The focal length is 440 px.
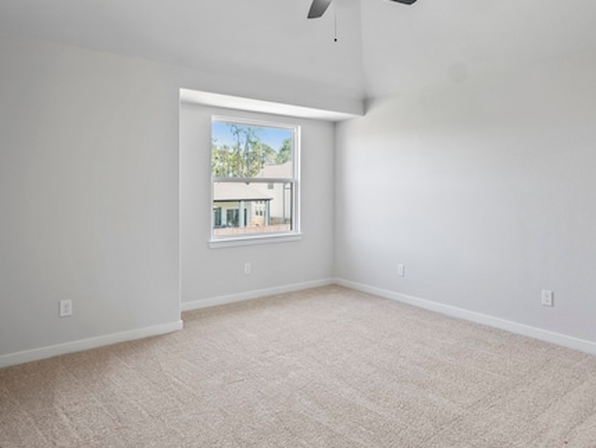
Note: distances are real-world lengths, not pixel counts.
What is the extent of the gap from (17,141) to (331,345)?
8.90ft

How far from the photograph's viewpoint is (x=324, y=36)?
13.1 feet

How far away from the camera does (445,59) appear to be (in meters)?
3.89

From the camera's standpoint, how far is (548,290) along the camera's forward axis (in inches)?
137

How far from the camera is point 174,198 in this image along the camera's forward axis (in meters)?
3.91

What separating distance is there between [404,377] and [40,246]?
2.72 meters

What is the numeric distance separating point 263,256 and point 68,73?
263 centimetres

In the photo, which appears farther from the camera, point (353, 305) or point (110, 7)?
point (353, 305)

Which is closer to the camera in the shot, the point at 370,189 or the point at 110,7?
the point at 110,7

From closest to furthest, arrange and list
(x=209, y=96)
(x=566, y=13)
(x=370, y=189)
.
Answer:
(x=566, y=13) < (x=209, y=96) < (x=370, y=189)

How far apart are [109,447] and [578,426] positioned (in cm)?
237

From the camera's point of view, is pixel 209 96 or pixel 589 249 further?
pixel 209 96

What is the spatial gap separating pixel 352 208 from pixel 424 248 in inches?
46.1

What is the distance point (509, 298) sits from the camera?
3.76m

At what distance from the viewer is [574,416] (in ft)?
7.75

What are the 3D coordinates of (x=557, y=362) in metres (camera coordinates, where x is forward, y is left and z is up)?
(3.08, -1.86, -0.99)

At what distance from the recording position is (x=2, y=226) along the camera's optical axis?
3.22m

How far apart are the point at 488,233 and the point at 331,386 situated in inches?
81.1

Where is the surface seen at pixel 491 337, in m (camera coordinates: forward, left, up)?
(3.62, -1.62, -0.94)

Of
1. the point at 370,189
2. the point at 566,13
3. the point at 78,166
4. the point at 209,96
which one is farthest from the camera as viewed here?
the point at 370,189

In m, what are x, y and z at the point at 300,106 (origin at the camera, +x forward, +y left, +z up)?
(4.54, -0.04, 1.23)

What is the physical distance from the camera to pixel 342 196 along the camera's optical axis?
548cm

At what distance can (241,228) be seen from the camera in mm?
5059
